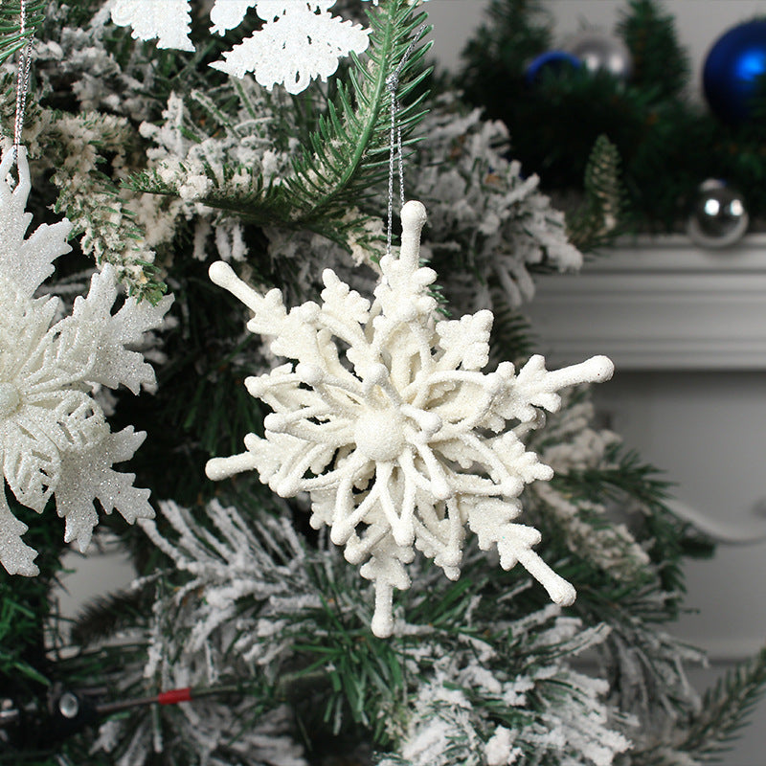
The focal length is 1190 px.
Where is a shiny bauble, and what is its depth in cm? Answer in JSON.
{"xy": [717, 215], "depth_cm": 108.4}
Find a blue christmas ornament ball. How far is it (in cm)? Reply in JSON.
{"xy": [550, 64], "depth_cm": 105.2}
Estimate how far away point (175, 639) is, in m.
0.81
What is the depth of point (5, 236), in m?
0.65
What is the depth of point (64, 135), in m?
0.70
